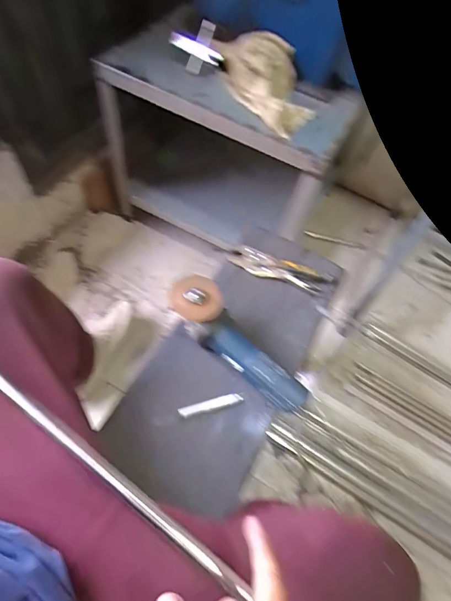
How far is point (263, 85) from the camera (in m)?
0.746
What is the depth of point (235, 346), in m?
0.589
